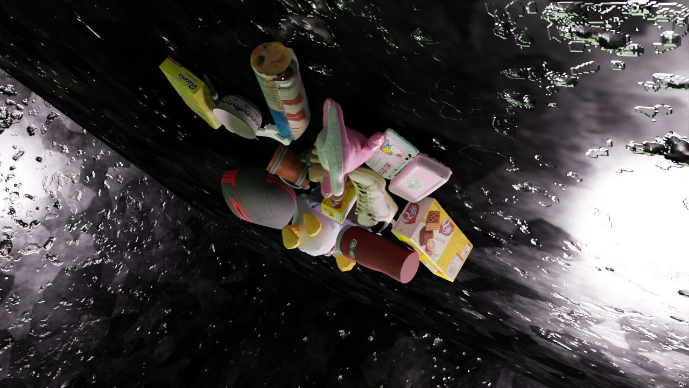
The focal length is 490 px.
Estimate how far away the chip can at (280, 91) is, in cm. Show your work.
Edges: (263, 42), (301, 134)
True size across the line of sight ≈ 18.6 cm
Size in pixels = √((301 − 263)² + (134 − 42)²) = 100 px
Depth = focal length × true size ÷ size in pixels = 490 × 18.6 ÷ 100 = 91.1 cm
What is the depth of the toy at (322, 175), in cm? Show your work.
Edges: (312, 149), (343, 199)
True size across the line of sight ≈ 12.9 cm
Size in pixels = √((343 − 312)² + (199 − 149)²) = 59 px
Depth = focal length × true size ÷ size in pixels = 490 × 12.9 ÷ 59 = 107.1 cm
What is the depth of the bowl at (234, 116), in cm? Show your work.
Edges: (219, 100), (258, 130)
True size across the line of sight ≈ 11.3 cm
Size in pixels = √((258 − 219)² + (130 − 100)²) = 49 px
Depth = focal length × true size ÷ size in pixels = 490 × 11.3 ÷ 49 = 113.0 cm
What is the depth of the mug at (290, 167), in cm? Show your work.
Edges: (269, 163), (309, 187)
True size across the line of sight ≈ 12.3 cm
Size in pixels = √((309 − 269)² + (187 − 163)²) = 47 px
Depth = focal length × true size ÷ size in pixels = 490 × 12.3 ÷ 47 = 128.2 cm
